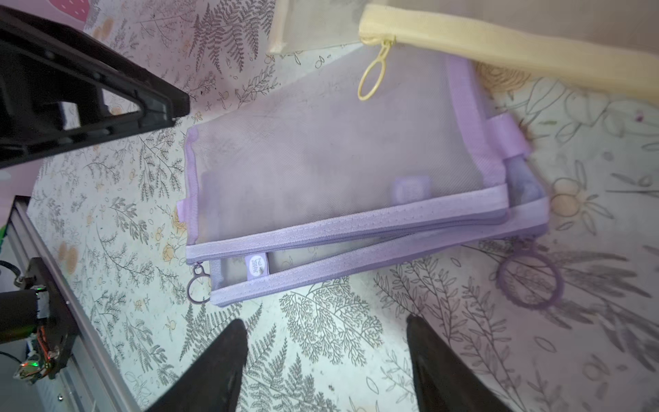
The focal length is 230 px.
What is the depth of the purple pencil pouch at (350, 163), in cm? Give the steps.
Physical size ≈ 27.5 cm
Opposite edges: (177, 203), (517, 125)
Size in the image = √((517 - 177)² + (203 - 125)²) = 349 px
Depth = focal length · physical size / size in the image = 230 · 27.5 / 349 = 18.1 cm
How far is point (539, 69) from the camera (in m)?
0.11
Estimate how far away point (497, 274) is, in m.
0.12
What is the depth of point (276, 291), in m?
0.17
